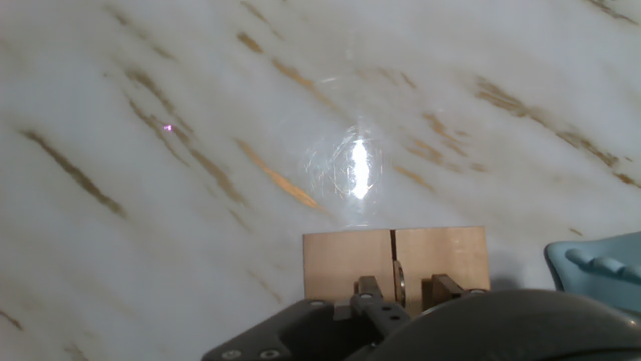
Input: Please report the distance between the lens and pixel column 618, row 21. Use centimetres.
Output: 30.0 cm
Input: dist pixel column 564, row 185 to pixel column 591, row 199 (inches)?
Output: 0.7 in
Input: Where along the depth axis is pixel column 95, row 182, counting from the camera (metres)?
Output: 0.290 m
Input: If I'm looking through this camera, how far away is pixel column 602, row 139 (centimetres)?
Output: 29.1 cm
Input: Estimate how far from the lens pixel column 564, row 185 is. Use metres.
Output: 0.288 m
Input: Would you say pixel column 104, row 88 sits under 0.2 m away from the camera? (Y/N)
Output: N
